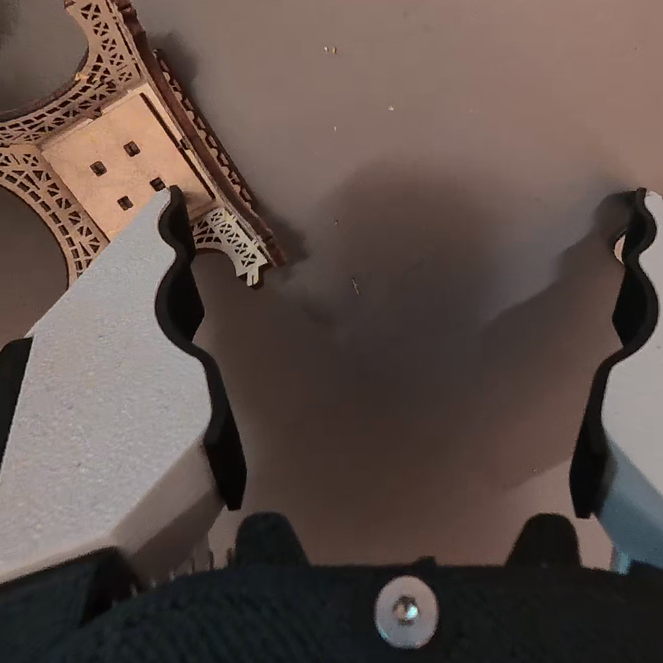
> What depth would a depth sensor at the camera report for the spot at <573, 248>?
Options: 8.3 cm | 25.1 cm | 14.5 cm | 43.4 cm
14.5 cm
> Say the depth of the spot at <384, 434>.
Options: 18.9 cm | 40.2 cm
18.9 cm
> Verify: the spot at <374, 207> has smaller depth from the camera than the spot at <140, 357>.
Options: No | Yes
No
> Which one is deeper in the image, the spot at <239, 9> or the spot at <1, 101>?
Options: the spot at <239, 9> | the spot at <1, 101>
the spot at <1, 101>
